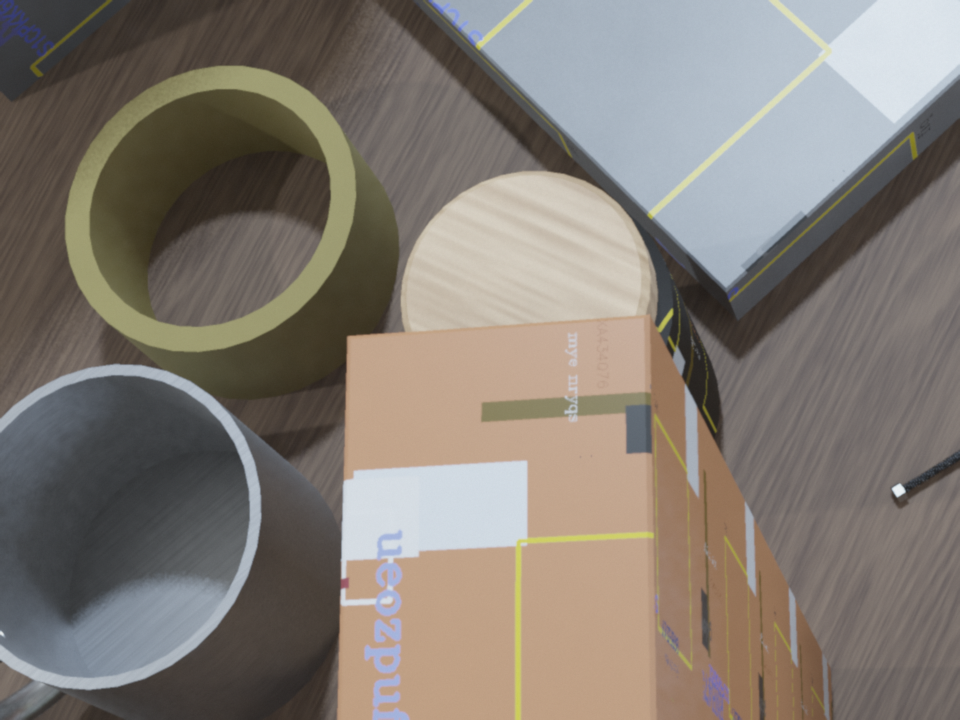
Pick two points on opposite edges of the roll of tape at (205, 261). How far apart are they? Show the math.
Actual size ≈ 8.8 cm
Endpoints: (128, 339), (340, 127)
Size in pixels = √((340 − 128)² + (339 − 127)²) = 300 px
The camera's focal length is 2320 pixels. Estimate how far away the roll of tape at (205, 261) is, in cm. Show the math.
Distance = focal length × actual size ÷ size in pixels = 2320 × 8.8 ÷ 300 = 68.1 cm
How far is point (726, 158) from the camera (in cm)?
67.7
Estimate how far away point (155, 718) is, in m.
0.658
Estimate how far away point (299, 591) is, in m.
0.652
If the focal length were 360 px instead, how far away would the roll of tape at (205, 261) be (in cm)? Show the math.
Distance = focal length × actual size ÷ size in pixels = 360 × 8.8 ÷ 300 = 10.6 cm
